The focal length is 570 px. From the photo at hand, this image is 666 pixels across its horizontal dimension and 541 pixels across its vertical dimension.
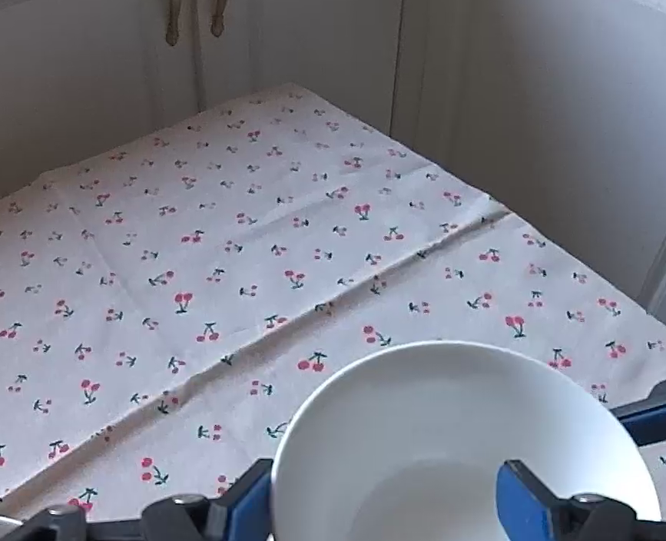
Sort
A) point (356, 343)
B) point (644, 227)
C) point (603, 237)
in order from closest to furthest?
1. point (356, 343)
2. point (644, 227)
3. point (603, 237)

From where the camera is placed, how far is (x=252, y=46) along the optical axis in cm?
78.1

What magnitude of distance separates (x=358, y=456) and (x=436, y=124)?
2.911 ft

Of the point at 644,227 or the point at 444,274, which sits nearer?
the point at 444,274

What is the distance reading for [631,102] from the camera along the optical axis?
2.183ft

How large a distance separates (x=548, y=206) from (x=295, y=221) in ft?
1.861

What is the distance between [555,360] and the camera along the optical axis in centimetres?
32.5

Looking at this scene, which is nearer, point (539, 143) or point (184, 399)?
point (184, 399)

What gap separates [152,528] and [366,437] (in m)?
0.090

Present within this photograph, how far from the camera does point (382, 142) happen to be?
0.520 metres

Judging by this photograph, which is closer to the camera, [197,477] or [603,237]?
[197,477]

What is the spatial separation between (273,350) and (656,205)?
61.2cm

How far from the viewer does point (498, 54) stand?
0.809m

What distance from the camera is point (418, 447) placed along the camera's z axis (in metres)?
0.177

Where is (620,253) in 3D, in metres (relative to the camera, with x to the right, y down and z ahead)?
(0.424, -0.033, 0.778)

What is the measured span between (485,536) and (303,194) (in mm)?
333

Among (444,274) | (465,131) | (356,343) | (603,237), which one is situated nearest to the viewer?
(356,343)

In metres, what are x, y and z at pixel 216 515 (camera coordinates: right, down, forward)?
(-0.024, 0.048, 0.106)

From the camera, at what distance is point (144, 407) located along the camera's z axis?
29.6 centimetres

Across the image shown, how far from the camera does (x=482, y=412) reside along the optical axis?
0.179 meters

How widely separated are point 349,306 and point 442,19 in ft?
2.243

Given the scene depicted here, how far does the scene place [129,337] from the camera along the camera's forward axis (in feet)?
1.127

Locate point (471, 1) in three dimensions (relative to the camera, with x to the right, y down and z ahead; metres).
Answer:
(0.201, -0.421, 0.800)
